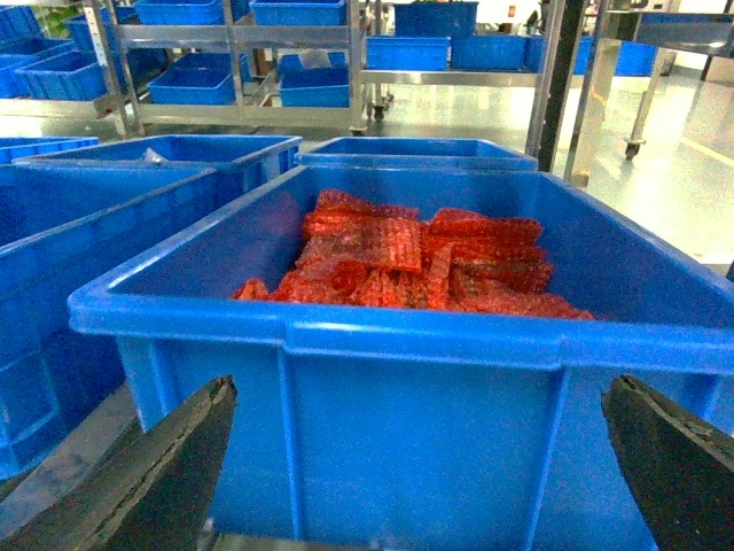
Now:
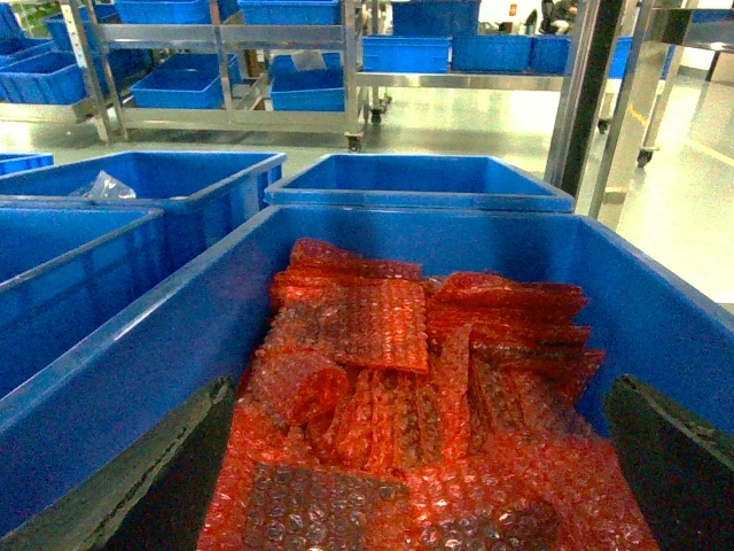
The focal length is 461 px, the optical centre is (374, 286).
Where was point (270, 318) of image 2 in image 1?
[302, 245]
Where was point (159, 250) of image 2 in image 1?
[213, 198]
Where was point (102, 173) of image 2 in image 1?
[150, 150]
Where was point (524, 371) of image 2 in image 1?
[493, 279]
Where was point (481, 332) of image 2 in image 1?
[461, 250]
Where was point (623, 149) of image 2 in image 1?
[587, 130]
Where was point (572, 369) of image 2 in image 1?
[530, 277]
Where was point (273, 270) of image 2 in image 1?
[303, 212]
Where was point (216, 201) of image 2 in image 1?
[251, 167]
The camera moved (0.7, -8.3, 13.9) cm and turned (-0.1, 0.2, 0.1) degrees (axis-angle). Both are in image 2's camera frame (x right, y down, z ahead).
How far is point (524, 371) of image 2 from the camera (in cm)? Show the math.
Match in image 1: (493, 279)
Lens distortion: small
Corrected for the turn = (493, 279) rotated by (0.1, -0.2, -0.1) degrees = (491, 278)
Shift in y = 278 − 371 = -93 px
Pixels from centre = 278 − 286 = -8 px
Depth = (focal length × move down − pixels from centre × move ahead) / shift = (461 × (-8.3) − (-8) × 13.9) / (-93) = (-3826.3 − (-111.2)) / (-93) = -3715.1 / (-93) = 39.9 cm
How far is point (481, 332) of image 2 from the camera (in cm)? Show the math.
Match in image 1: (461, 250)
Lens distortion: small
Corrected for the turn = (461, 250) rotated by (0.1, -0.2, -0.1) degrees = (459, 249)
Shift in y = 249 − 332 = -83 px
Pixels from centre = 249 − 286 = -37 px
Depth = (focal length × move down − pixels from centre × move ahead) / shift = (461 × (-8.3) − (-37) × 13.9) / (-83) = (-3826.3 − (-514.3)) / (-83) = -3312 / (-83) = 39.9 cm
